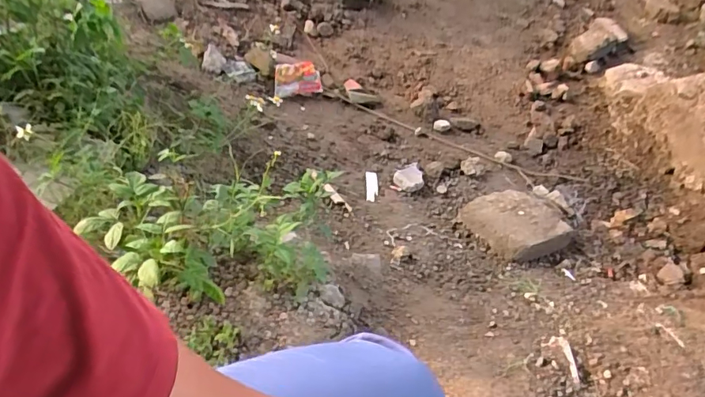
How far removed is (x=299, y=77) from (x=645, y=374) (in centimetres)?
114.3

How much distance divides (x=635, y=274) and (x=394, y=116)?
0.805 m

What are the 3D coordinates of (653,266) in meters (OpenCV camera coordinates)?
(0.725, 0.163, 1.154)

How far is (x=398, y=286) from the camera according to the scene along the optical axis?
0.981m

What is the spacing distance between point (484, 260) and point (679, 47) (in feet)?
5.548

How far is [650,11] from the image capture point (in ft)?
7.604

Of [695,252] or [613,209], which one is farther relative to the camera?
[613,209]

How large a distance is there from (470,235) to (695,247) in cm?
57.6

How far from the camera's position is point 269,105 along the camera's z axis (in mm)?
1385

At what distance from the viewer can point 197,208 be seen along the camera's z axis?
734mm

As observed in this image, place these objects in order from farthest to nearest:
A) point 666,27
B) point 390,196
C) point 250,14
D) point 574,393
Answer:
point 666,27 > point 250,14 > point 390,196 > point 574,393

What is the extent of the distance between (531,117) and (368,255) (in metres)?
0.920

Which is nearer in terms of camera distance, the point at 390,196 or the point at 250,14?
the point at 390,196

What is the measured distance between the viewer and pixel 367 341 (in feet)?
1.785

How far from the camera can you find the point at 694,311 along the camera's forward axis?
3.295 ft

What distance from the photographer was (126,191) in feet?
2.270

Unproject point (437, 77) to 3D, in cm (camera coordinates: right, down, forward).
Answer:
(30.8, -43.9, 173.5)

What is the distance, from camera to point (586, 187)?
139.3 cm

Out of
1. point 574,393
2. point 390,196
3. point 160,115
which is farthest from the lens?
point 390,196

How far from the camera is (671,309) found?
981 mm

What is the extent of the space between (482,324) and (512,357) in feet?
0.273

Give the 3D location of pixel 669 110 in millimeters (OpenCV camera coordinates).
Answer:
(956, -266, 1447)
